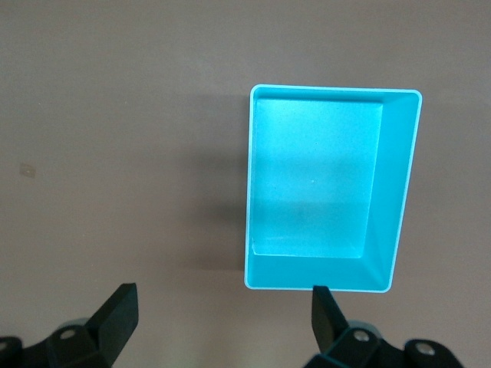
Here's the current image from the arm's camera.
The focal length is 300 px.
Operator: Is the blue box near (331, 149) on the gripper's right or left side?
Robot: That's right.
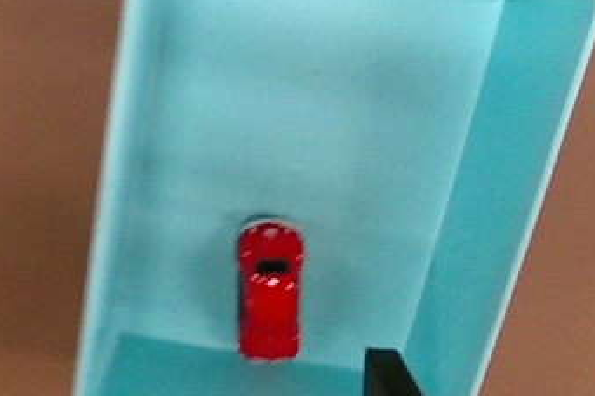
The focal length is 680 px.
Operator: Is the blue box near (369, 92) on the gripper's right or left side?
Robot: That's right.
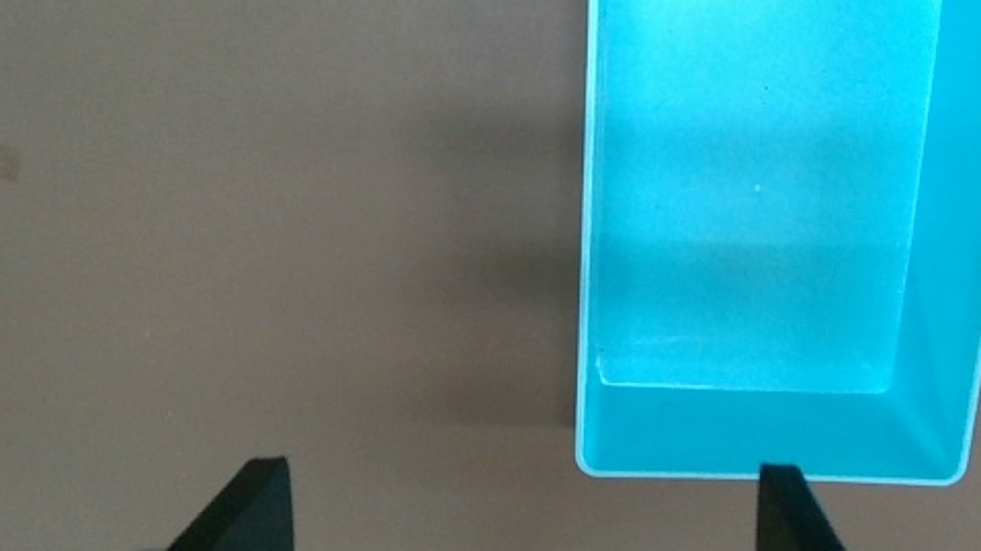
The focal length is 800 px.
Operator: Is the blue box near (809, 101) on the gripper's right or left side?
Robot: That's right.
